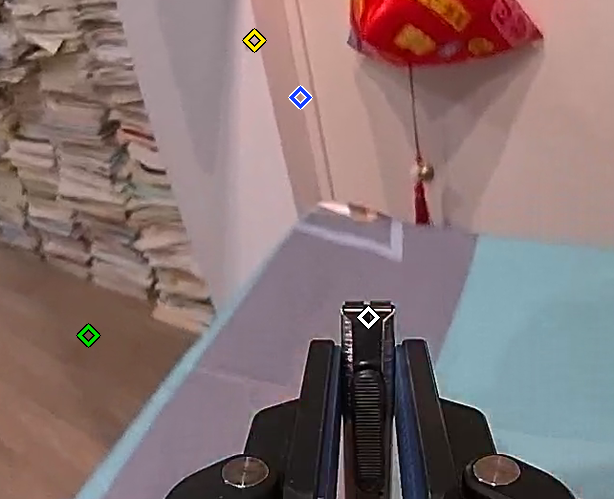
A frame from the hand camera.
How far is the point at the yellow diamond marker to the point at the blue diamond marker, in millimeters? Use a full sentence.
Measured point to point, the point at the yellow diamond marker and the point at the blue diamond marker are 110 millimeters apart.
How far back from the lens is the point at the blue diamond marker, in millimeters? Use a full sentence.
The point at the blue diamond marker lies at roughly 734 millimeters from the camera.
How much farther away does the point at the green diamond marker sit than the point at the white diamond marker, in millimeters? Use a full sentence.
The point at the green diamond marker is farther from the camera than the point at the white diamond marker by 1150 millimeters.
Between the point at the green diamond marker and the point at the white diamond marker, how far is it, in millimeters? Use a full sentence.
Measured in 3D, the distance from the point at the white diamond marker to the point at the green diamond marker is 1273 millimeters.
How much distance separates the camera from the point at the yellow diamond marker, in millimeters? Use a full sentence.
The image puts the point at the yellow diamond marker at a depth of 649 millimeters.
